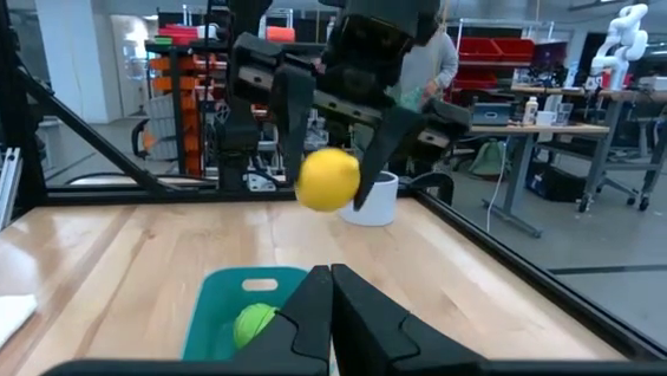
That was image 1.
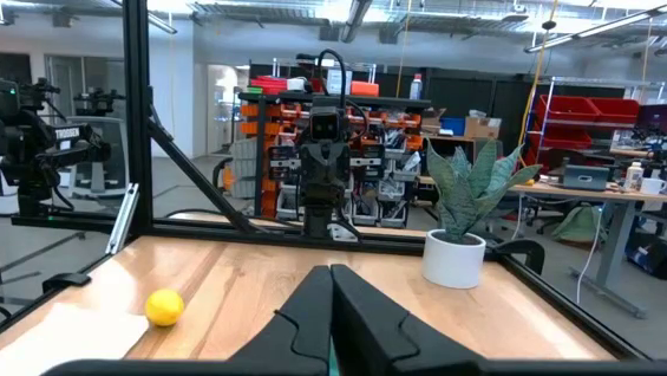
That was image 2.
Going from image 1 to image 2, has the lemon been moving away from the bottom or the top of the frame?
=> the top
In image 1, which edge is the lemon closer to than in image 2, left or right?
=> right
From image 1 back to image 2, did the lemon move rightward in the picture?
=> no
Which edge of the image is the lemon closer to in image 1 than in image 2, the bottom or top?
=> top
